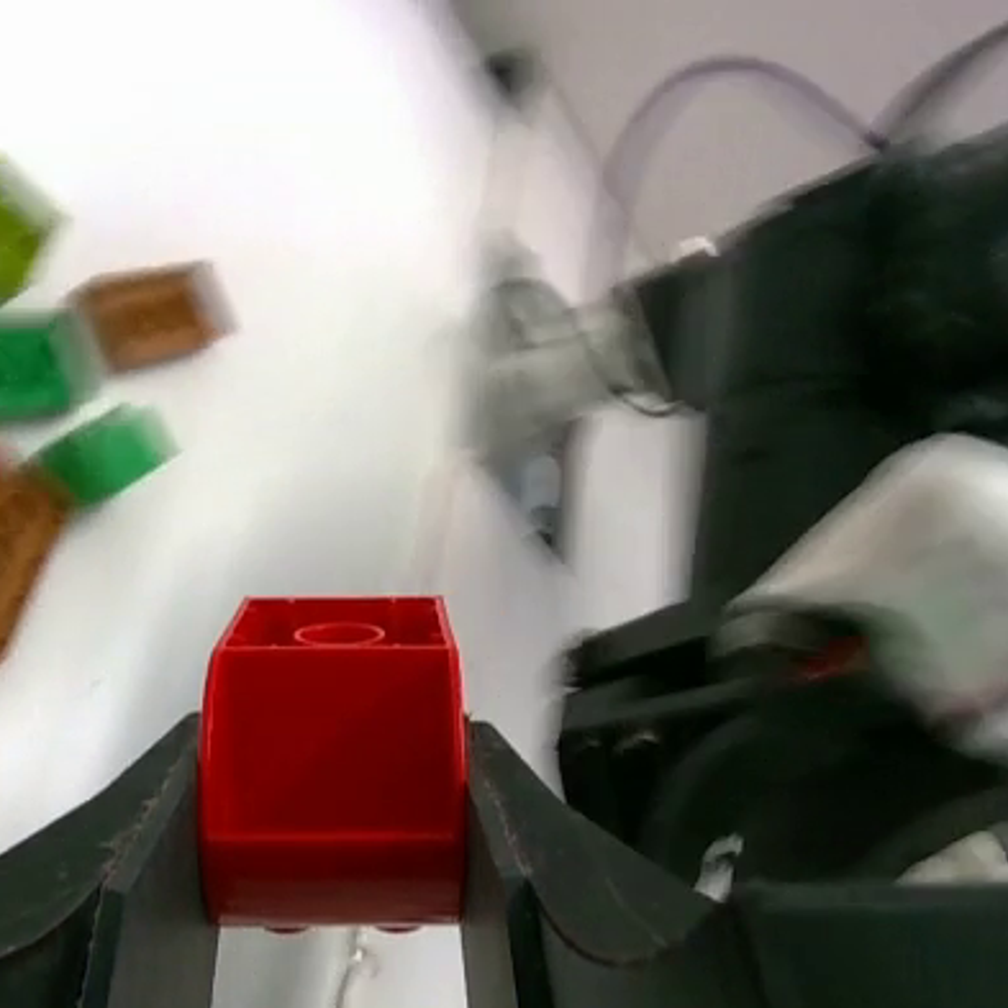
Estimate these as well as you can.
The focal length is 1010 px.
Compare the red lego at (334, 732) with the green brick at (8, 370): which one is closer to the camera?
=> the red lego
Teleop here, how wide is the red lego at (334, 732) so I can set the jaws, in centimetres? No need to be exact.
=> 3 centimeters
